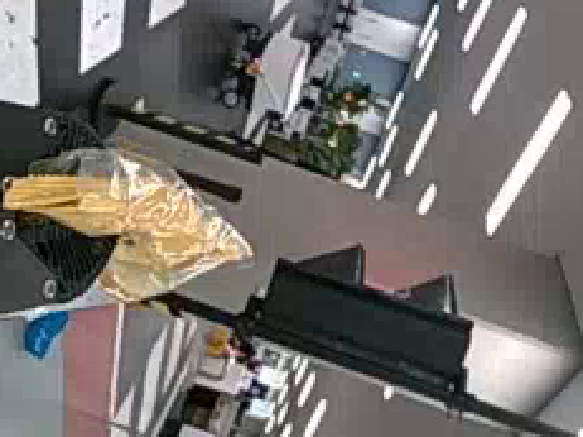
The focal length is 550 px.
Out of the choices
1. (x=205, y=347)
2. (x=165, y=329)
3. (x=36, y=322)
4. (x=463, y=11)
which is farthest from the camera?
(x=205, y=347)

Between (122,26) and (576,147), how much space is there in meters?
2.831

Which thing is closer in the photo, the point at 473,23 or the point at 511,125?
the point at 511,125

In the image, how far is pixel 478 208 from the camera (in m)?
5.018

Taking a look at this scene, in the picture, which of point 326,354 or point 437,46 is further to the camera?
point 437,46

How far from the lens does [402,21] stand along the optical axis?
13925 millimetres

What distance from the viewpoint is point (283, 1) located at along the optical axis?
22.817 feet

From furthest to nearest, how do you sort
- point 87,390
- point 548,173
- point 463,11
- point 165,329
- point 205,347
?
1. point 205,347
2. point 463,11
3. point 165,329
4. point 87,390
5. point 548,173

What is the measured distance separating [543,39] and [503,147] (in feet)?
3.385

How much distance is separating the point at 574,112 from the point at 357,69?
11.569m

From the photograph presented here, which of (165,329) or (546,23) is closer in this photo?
(546,23)

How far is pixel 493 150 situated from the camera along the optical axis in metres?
5.151

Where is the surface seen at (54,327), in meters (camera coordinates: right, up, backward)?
(-1.309, -0.598, -3.013)

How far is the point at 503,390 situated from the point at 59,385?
2.842 meters

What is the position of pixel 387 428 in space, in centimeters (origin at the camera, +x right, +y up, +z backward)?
(96.1, -210.5, -553.4)

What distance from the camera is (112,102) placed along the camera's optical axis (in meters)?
2.972

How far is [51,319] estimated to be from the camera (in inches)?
118.37

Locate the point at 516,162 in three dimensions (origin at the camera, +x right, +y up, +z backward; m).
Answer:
(1.844, 0.459, -4.493)

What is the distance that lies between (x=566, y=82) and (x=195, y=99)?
9.513 ft

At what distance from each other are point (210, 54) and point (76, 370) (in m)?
2.727

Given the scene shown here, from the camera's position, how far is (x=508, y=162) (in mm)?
4677

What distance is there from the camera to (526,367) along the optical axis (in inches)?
105.96

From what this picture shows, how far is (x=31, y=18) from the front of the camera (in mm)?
2014
